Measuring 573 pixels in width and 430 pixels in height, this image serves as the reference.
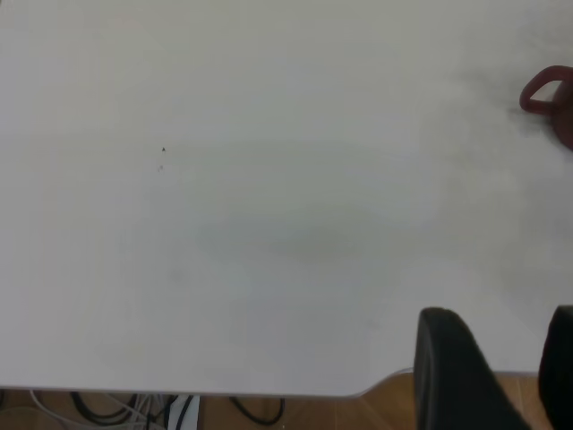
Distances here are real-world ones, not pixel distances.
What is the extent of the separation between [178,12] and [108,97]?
14.2cm

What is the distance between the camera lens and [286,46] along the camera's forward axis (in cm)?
63.6

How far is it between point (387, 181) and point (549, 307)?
7.36 inches

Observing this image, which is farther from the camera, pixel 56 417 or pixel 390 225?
pixel 56 417

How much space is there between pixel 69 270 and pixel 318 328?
0.780ft

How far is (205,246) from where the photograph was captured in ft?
1.717

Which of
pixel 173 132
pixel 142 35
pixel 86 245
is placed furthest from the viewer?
pixel 142 35

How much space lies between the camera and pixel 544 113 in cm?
56.6

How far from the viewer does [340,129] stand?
58.2 centimetres

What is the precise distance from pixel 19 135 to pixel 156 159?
150mm

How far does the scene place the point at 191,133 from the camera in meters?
0.583

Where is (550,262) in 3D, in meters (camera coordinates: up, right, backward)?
(-0.038, 0.237, -0.511)

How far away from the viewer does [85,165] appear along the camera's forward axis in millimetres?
567

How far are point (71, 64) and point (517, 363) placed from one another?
55.5 centimetres

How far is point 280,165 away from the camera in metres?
0.563

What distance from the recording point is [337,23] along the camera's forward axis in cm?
65.0

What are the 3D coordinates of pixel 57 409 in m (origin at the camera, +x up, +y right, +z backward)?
(-0.455, -0.566, -1.336)

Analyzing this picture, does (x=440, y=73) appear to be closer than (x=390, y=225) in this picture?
No

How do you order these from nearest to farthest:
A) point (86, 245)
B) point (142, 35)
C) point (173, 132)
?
point (86, 245) → point (173, 132) → point (142, 35)

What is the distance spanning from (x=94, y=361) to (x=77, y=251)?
109 mm

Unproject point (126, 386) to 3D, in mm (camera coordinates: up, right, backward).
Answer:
(-139, -140, -465)

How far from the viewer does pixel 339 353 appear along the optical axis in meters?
0.476
